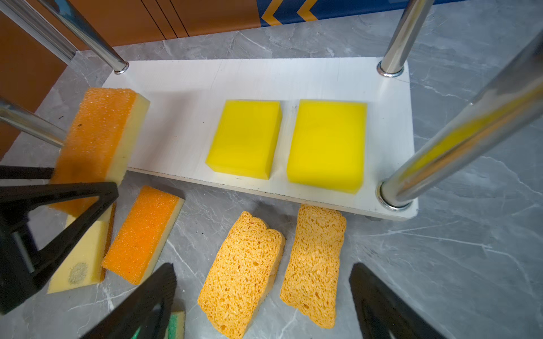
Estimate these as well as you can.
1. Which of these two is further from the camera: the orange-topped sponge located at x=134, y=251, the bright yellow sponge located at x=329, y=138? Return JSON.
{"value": "orange-topped sponge"}
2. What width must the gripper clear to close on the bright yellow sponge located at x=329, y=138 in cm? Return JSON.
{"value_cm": 6.9}
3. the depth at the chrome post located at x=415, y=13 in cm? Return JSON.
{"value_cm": 18.3}
